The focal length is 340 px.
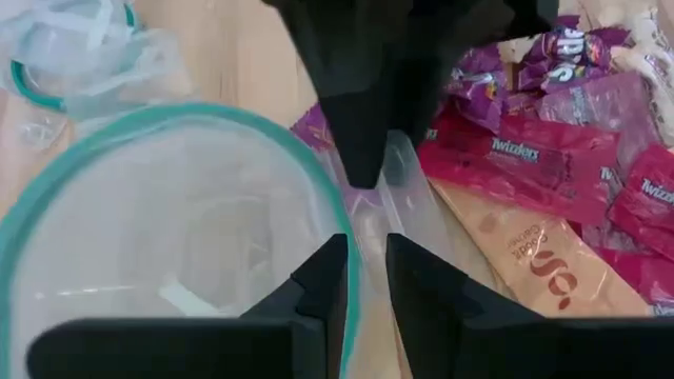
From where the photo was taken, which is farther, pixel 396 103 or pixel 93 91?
pixel 93 91

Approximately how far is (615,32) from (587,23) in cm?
2.2

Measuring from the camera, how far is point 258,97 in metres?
0.269

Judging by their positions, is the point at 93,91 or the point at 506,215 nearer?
the point at 506,215

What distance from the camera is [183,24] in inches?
11.91

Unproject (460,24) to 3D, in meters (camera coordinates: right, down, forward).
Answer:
(0.048, -0.066, 0.134)

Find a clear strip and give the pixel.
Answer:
(405,195)

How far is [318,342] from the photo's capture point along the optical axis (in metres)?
0.044

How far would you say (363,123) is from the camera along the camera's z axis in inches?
5.32

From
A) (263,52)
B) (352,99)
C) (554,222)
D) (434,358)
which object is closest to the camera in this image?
(434,358)

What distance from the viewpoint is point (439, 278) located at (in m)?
0.073

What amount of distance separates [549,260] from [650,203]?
0.068 meters

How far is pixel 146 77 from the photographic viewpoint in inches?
11.25

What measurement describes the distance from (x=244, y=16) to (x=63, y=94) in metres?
0.168

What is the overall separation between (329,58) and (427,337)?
0.355 feet

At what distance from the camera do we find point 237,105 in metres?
0.267

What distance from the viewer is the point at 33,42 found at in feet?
0.989

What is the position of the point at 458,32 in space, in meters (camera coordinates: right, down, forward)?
(0.048, -0.065, 0.138)
